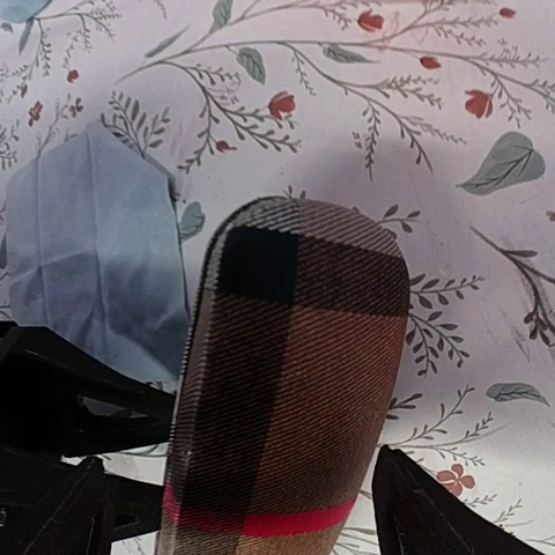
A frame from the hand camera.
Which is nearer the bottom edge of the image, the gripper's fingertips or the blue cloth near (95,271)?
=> the gripper's fingertips
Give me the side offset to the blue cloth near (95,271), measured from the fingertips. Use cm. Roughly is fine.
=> 7cm to the left
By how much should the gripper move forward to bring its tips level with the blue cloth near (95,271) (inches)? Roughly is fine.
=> around 4in
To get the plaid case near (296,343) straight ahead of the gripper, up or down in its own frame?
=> up
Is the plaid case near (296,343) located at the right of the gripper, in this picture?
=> yes
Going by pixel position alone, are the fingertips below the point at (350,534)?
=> no
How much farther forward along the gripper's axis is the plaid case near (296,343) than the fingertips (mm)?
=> around 10mm
